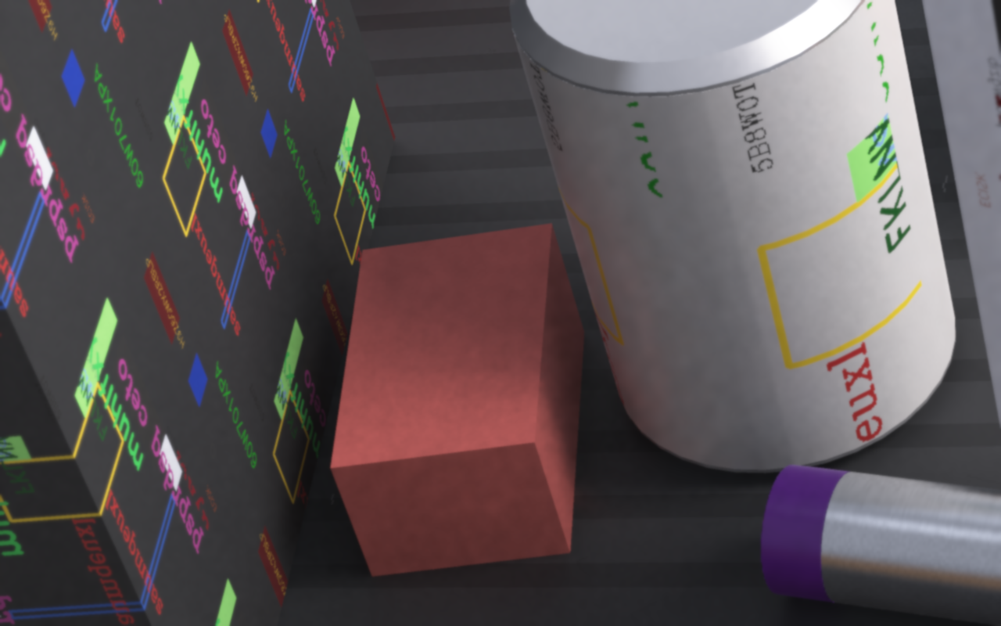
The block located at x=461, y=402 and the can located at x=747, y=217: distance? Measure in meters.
0.078
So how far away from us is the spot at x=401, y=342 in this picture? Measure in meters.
0.656
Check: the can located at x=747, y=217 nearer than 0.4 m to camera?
no
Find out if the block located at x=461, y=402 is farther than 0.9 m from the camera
no
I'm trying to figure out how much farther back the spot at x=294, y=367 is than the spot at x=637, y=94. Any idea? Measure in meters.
0.094
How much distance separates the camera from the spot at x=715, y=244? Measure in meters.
0.601
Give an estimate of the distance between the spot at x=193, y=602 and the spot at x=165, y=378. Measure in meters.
0.044
